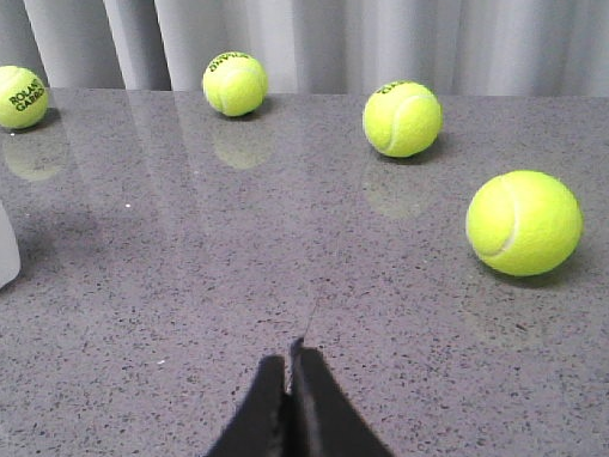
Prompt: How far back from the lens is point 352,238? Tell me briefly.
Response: From the viewpoint of this photo, point 352,238 is 0.435 m away.

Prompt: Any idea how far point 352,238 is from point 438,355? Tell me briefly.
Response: Point 352,238 and point 438,355 are 0.126 m apart.

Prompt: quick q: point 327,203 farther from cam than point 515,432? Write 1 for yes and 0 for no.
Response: 1

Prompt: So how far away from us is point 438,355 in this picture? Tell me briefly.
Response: From the lens, point 438,355 is about 0.335 m away.

